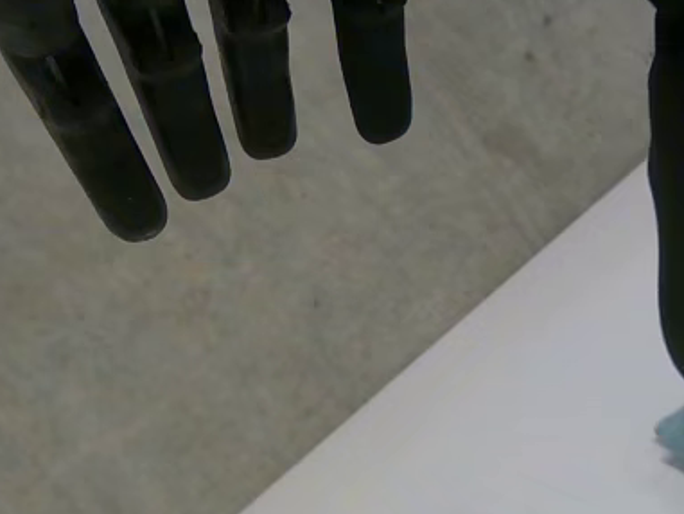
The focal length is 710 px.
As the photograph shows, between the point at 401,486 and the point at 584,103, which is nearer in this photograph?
the point at 401,486

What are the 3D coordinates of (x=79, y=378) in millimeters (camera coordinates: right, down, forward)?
(-221, 103, 597)

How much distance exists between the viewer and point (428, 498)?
0.415 meters

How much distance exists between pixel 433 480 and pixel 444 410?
87 mm

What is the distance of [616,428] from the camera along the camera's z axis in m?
0.350

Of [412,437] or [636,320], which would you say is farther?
[412,437]

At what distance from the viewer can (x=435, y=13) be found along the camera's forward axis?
667mm

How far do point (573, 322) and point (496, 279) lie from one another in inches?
7.13

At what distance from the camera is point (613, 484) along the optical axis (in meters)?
0.314

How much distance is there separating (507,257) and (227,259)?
0.870 feet

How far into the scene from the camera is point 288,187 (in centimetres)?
63.5

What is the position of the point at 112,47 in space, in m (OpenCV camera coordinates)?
(-0.188, -0.170, 0.605)

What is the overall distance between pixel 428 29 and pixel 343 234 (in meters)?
0.204

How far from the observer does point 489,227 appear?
67.5 centimetres

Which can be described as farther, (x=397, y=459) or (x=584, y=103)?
(x=584, y=103)

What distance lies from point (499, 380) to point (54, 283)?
1.216 ft

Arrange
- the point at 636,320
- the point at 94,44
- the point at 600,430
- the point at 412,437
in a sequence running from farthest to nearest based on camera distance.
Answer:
the point at 94,44
the point at 412,437
the point at 636,320
the point at 600,430

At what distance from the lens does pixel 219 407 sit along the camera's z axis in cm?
62.0

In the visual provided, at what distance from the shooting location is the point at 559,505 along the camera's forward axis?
327 millimetres

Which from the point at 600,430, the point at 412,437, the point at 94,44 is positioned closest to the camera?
the point at 600,430

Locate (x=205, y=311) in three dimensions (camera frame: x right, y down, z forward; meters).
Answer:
(-0.118, 0.049, 0.619)

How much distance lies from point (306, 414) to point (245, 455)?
0.066m

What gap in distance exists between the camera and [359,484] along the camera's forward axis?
1.637 feet
